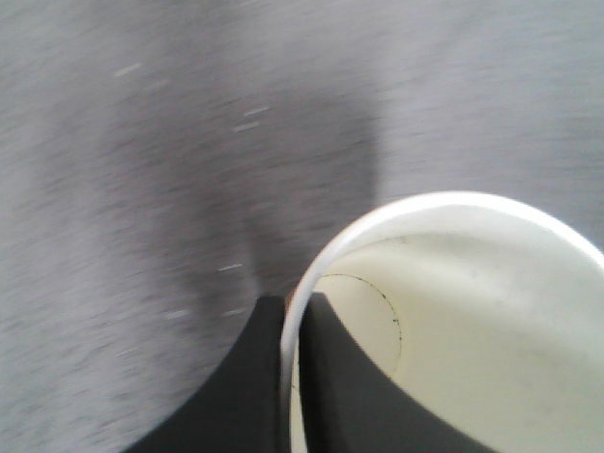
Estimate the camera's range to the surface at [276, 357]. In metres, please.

0.092 m

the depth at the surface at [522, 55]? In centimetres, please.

29.6 cm

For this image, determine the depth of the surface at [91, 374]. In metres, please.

0.240 m

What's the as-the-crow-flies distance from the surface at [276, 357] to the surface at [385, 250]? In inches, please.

2.9 in

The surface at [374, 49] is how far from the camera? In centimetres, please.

28.0 cm

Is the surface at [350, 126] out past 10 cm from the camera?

Yes

